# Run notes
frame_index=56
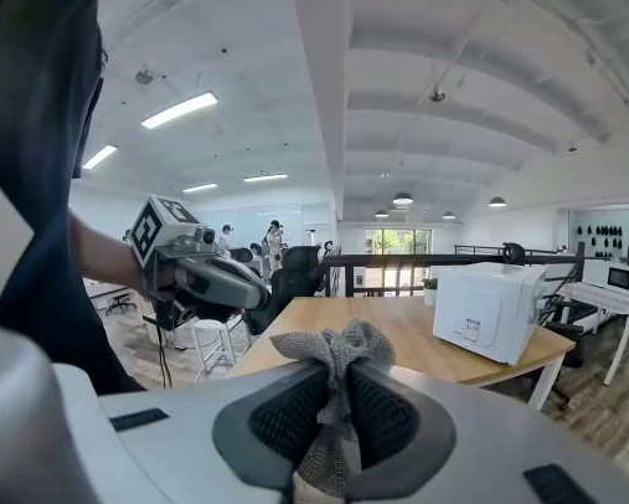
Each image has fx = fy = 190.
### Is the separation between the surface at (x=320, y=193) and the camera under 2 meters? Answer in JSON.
{"estimate": false}

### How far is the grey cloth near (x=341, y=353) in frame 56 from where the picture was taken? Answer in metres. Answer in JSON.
{"estimate_m": 0.09}

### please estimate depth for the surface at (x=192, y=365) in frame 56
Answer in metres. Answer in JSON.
{"estimate_m": 1.58}

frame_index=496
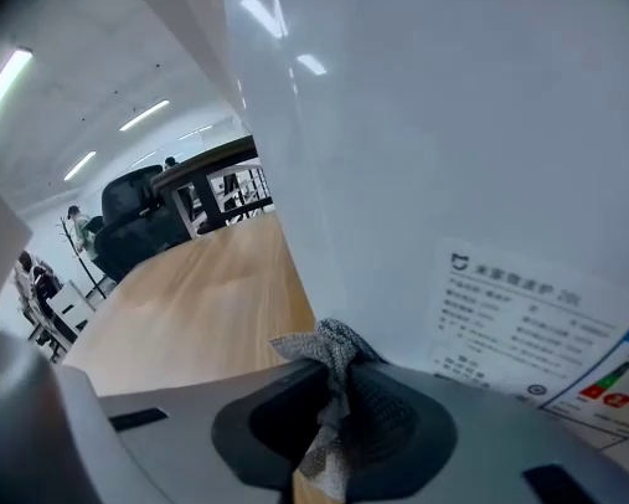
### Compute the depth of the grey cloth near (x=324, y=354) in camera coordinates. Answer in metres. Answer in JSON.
{"estimate_m": 0.10}

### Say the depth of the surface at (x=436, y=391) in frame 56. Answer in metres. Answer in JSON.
{"estimate_m": 0.05}

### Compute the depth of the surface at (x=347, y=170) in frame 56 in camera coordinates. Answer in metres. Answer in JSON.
{"estimate_m": 5.39}

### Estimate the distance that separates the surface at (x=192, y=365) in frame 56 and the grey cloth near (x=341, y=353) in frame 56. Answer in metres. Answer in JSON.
{"estimate_m": 2.22}

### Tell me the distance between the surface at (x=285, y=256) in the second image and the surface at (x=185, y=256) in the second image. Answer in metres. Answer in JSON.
{"estimate_m": 0.37}

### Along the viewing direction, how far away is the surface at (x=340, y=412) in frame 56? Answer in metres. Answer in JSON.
{"estimate_m": 0.09}

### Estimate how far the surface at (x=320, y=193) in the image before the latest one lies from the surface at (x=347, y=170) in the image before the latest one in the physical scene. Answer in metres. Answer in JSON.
{"estimate_m": 1.06}

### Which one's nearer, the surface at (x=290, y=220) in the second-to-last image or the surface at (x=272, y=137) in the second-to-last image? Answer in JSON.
{"estimate": "surface at (x=272, y=137) in the second-to-last image"}

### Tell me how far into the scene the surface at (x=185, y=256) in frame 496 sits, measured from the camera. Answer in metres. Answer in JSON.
{"estimate_m": 0.51}

